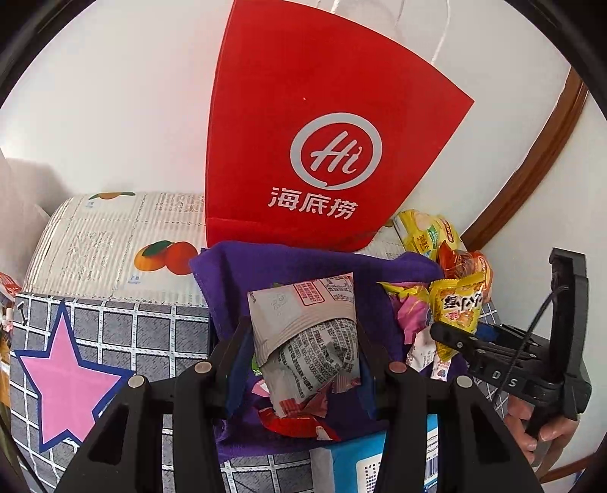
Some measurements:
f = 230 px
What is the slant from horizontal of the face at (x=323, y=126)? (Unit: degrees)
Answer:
approx. 87°
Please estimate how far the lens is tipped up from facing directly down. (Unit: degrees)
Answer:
approx. 45°
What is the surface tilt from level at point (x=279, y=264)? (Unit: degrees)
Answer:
approx. 48°
